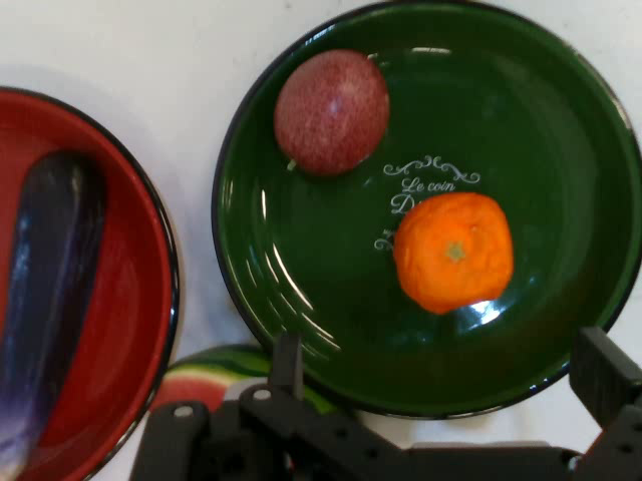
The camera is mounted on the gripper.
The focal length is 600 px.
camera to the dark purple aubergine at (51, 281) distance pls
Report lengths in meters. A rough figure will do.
Estimated at 0.32 meters.

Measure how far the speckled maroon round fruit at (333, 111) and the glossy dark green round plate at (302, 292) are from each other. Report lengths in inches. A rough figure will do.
Straight line: 4 inches.

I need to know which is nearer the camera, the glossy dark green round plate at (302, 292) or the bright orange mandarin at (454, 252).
Should be the bright orange mandarin.

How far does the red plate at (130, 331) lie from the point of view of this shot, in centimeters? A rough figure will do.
Maybe 35 centimeters.

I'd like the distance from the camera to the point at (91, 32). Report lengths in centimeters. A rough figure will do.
Depth: 39 centimeters.

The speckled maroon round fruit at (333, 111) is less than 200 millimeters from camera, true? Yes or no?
No

